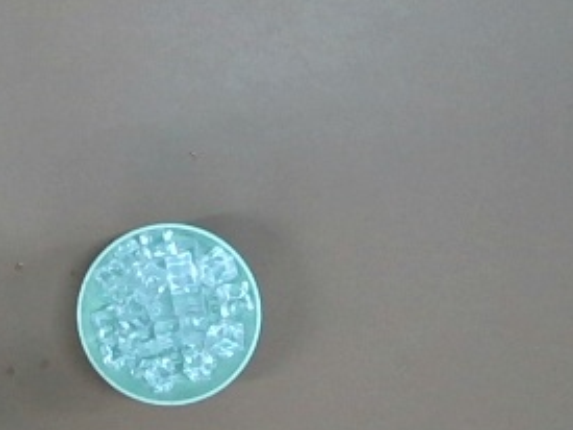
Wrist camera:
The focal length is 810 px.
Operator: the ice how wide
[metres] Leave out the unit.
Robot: 0.116
